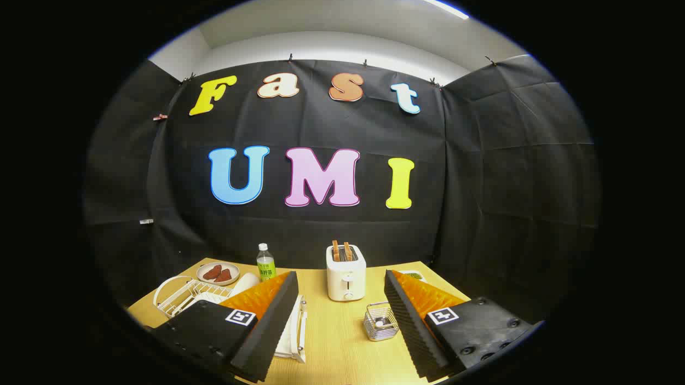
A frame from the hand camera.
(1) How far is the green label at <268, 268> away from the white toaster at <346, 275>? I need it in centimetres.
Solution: 25.6 centimetres
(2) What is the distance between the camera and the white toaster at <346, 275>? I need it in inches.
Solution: 18.4 inches
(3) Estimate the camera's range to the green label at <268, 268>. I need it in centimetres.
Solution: 50.0 centimetres
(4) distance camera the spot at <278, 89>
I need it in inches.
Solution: 30.2 inches
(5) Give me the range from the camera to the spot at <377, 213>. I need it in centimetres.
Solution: 87.4 centimetres
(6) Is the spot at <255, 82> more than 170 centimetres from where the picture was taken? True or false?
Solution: false
